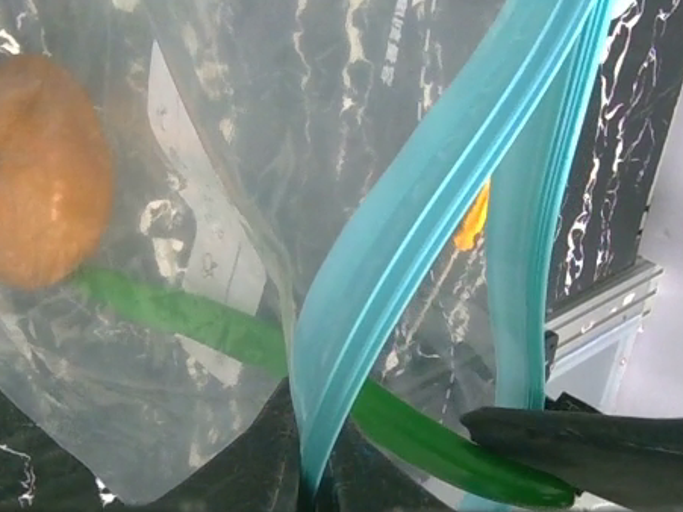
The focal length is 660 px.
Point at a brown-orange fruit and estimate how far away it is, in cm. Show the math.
Position in the image: (29, 153)
Edges: (31, 55), (31, 288)
Size in pixels = 288 - 55 = 233 px
True size ~ 10.6 cm
Depth = focal length * true size / size in pixels = 660 * 10.6 / 233 = 30.0 cm
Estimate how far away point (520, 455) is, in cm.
14.9
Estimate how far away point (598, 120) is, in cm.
55.8
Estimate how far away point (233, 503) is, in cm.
8.0
